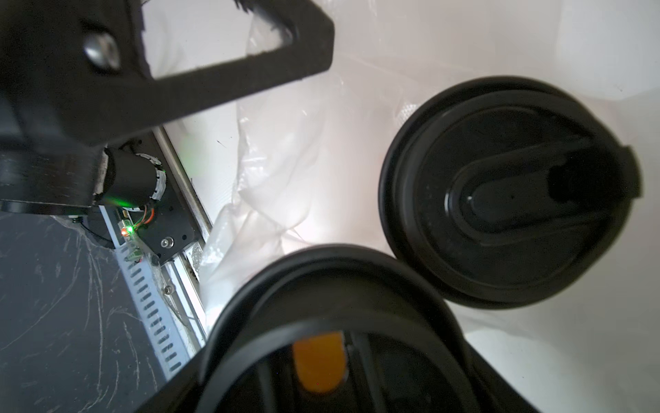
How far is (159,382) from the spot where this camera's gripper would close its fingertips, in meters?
0.321

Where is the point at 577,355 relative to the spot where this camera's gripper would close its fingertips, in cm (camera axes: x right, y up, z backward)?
(24.0, -9.1, -13.4)

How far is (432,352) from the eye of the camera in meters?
0.058

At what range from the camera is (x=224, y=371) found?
55 mm

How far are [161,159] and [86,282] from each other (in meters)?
0.181

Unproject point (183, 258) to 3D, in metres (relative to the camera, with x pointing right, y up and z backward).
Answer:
(-0.195, -0.067, -0.297)

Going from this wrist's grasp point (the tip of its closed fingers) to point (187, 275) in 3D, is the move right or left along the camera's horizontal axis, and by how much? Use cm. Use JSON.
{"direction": "left", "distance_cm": 18.7}

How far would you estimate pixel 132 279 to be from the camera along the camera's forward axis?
296 millimetres

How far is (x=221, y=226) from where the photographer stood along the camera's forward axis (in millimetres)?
284

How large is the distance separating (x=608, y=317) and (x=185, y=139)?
20.22 inches

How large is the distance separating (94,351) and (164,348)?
99 mm

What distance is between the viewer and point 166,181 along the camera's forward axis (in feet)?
0.975

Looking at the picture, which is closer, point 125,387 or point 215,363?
point 215,363

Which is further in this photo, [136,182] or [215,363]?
[136,182]

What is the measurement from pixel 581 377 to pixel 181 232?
45.5 centimetres

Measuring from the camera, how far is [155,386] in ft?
0.919

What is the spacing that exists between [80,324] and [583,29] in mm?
695

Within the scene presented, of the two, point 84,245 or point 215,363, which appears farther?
point 84,245

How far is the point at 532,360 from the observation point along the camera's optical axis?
0.234m

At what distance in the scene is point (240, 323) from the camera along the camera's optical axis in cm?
7.4

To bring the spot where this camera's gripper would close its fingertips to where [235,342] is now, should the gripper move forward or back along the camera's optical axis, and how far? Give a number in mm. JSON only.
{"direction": "back", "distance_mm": 36}

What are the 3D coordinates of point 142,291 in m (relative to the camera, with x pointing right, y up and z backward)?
(-0.245, -0.105, -0.293)

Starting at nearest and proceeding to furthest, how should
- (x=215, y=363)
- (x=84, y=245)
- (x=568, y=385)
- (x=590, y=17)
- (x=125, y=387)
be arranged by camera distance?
(x=215, y=363), (x=568, y=385), (x=590, y=17), (x=125, y=387), (x=84, y=245)

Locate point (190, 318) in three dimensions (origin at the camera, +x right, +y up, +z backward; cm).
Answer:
(-17.6, -13.2, -28.1)

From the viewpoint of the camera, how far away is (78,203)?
21.0 cm

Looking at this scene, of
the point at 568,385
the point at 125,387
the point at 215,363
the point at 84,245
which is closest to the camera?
the point at 215,363
